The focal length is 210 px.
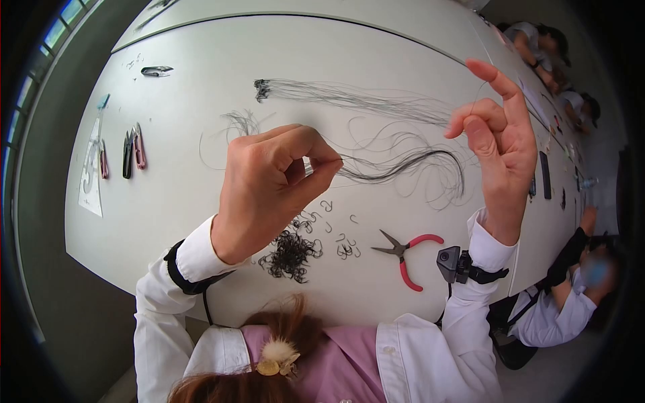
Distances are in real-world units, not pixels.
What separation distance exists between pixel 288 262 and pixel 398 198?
0.185m

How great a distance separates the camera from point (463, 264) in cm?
20.7

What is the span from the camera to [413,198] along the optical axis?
0.300 m

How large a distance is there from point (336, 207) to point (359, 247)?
2.59 inches

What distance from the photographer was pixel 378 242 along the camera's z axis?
28.7 cm

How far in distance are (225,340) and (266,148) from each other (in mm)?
226

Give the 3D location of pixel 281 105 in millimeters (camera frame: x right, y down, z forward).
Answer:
(-57, -140, 289)

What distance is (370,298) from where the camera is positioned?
280 mm

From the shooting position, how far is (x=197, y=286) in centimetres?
17.2

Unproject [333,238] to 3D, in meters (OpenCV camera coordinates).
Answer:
(0.019, 0.056, 0.282)

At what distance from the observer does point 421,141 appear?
312 mm

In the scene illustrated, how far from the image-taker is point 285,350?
15.2 centimetres

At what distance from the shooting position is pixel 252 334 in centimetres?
20.3

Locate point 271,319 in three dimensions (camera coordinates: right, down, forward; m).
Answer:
(-0.059, 0.151, 0.220)

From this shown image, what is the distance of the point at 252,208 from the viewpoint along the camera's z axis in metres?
0.128
